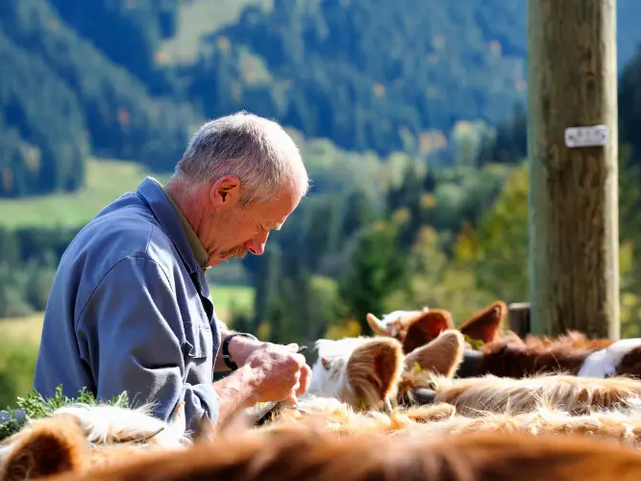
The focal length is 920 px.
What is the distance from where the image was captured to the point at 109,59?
65.6m

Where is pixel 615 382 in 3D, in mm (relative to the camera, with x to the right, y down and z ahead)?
(813, 390, 2553)

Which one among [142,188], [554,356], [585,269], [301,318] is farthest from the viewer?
[301,318]

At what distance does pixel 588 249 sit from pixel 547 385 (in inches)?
65.9

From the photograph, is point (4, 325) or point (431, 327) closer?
point (431, 327)

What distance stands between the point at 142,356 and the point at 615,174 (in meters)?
2.75

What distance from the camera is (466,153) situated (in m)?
56.2

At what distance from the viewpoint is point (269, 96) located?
63233 millimetres

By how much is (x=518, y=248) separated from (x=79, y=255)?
1561 inches

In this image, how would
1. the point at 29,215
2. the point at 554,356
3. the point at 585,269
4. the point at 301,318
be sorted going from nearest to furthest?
the point at 554,356 < the point at 585,269 < the point at 301,318 < the point at 29,215

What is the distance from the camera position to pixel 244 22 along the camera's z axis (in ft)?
222

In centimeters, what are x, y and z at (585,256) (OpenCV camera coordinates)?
(117, 7, 408)

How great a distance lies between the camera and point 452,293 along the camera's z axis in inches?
1714

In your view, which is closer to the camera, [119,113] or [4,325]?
[4,325]

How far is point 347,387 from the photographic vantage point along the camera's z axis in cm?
278

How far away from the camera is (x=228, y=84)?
62438mm

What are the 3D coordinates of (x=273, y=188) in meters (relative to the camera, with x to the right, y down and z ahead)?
(-0.13, -0.14, 2.47)

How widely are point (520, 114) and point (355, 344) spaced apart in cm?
5151

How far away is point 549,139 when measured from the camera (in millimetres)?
4095

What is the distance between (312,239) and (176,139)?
38.9 feet

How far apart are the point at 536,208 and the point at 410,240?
164 feet

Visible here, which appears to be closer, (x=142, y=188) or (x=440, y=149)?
(x=142, y=188)

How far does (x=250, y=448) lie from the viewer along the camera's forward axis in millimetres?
689
